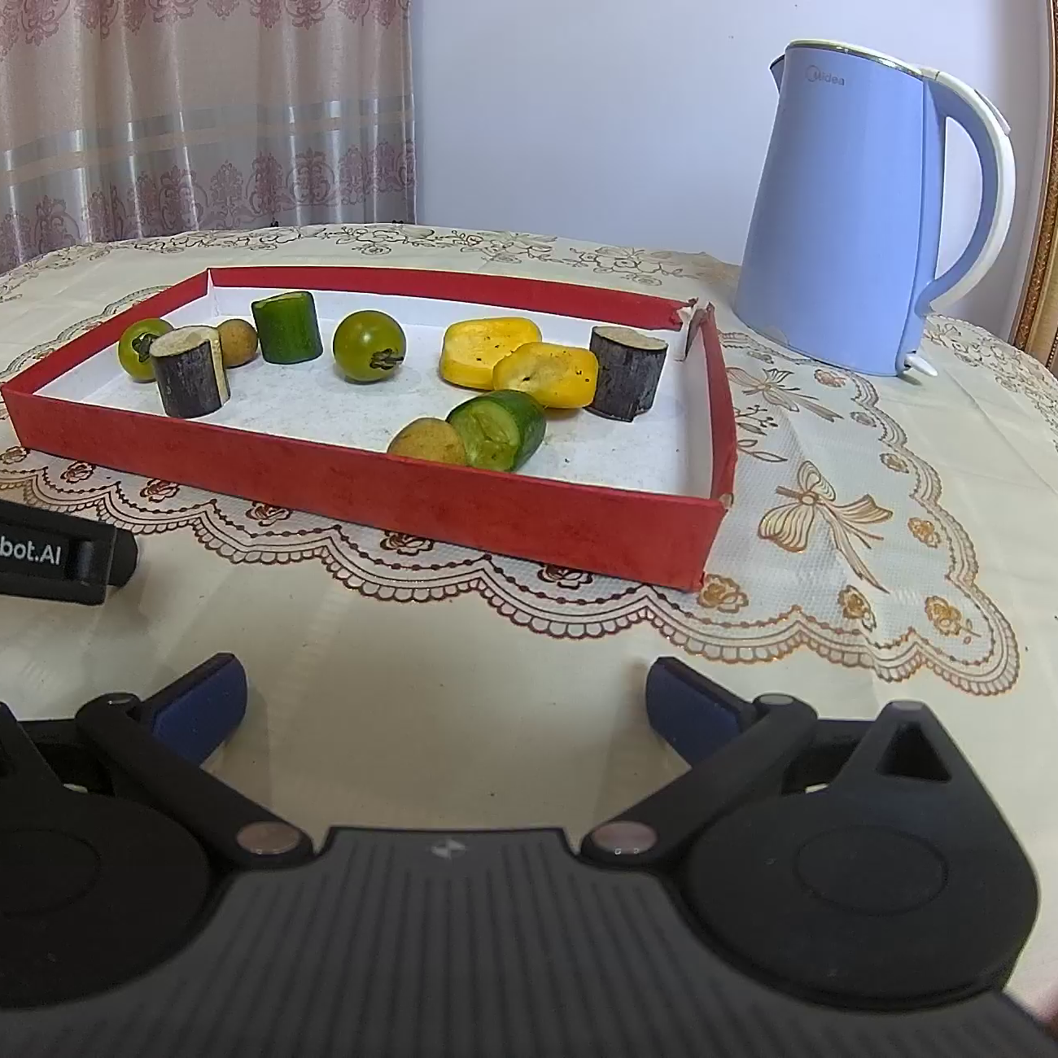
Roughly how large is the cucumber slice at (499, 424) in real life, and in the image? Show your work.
Real size ≈ 2.8 cm
Edges: (484, 394), (520, 465)
Size in pixels = √((520 - 484)² + (465 - 394)²) = 80 px
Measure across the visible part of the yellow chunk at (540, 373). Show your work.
Real size ≈ 4.1 cm
Edges: (495, 367), (596, 382)
Size in pixels = √((596 - 495)² + (382 - 367)²) = 102 px
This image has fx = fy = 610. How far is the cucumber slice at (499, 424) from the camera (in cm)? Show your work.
Depth = focal length · real size / size in pixels = 610 · 2.8 / 80 = 21.4 cm
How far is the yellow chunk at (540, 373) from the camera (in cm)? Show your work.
Depth = focal length · real size / size in pixels = 610 · 4.1 / 102 = 24.5 cm
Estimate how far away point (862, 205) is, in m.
0.285
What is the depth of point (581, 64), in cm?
89.3
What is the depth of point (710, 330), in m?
0.271
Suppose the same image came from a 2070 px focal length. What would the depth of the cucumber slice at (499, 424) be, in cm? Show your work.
Depth = focal length · real size / size in pixels = 2070 · 2.8 / 80 = 72.5 cm
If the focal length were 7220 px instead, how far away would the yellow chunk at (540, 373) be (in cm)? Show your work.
Depth = focal length · real size / size in pixels = 7220 · 4.1 / 102 = 290.2 cm
